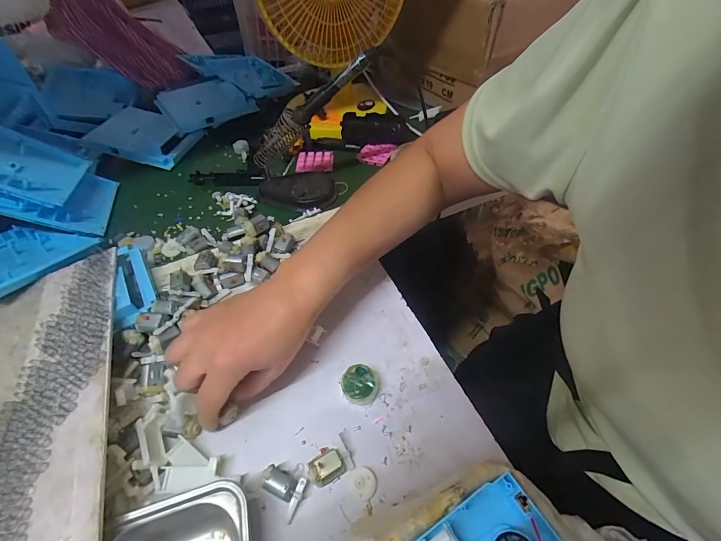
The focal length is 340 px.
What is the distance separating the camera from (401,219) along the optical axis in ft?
1.10

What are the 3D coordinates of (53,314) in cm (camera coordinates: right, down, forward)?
(-28.9, 4.1, 31.6)

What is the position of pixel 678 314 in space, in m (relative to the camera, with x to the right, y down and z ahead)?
(0.177, 0.024, 0.186)

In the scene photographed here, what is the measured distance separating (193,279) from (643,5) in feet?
1.37

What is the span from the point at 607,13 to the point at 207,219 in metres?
0.47

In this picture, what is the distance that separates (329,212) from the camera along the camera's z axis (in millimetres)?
454

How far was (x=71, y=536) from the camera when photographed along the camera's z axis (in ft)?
0.69

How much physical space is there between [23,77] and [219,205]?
44.4 cm

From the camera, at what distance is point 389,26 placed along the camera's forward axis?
51.1 centimetres

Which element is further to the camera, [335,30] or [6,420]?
[335,30]

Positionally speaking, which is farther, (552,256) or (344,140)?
(552,256)

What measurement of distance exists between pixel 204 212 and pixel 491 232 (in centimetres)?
56.9

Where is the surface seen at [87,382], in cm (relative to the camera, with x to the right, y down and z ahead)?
(-22.5, 9.2, 27.6)

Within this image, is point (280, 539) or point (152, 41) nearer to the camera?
point (280, 539)

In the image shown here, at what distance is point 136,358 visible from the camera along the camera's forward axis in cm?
32.1

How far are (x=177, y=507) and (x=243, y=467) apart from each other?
5.6 cm

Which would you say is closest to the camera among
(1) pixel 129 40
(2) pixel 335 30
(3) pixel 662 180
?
(3) pixel 662 180

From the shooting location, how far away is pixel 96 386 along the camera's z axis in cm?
27.0

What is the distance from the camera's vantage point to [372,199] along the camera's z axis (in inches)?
13.21

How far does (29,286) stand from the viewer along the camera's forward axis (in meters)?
0.36

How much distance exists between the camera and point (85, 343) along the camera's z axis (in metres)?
0.30

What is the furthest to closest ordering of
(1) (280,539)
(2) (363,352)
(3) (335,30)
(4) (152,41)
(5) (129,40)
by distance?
(4) (152,41) > (5) (129,40) > (3) (335,30) > (2) (363,352) > (1) (280,539)

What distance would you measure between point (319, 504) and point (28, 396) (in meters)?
0.25
